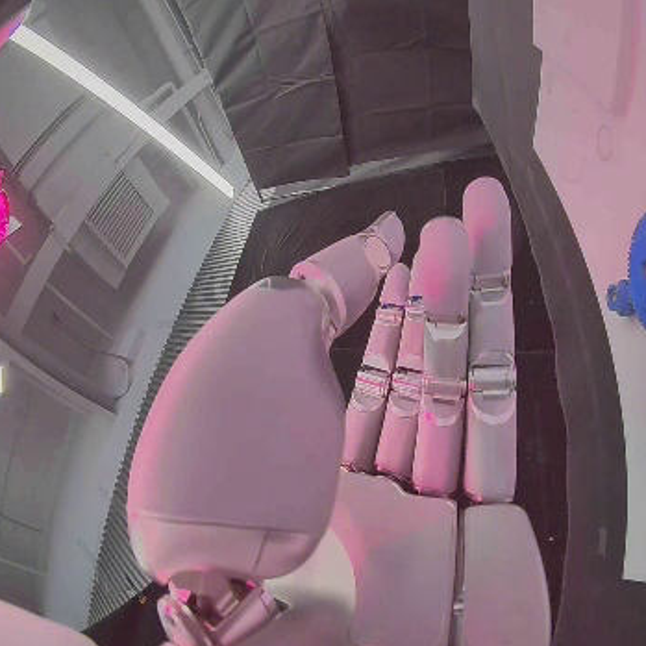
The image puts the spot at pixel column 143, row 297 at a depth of 1.51 m.
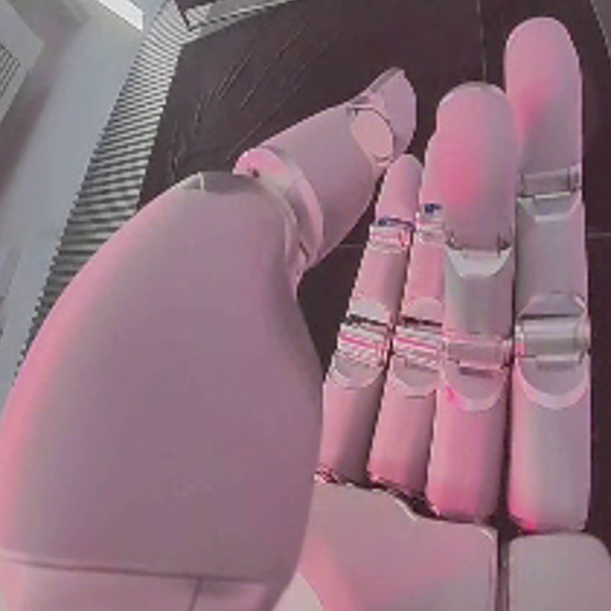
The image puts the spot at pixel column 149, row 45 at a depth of 1.52 m.
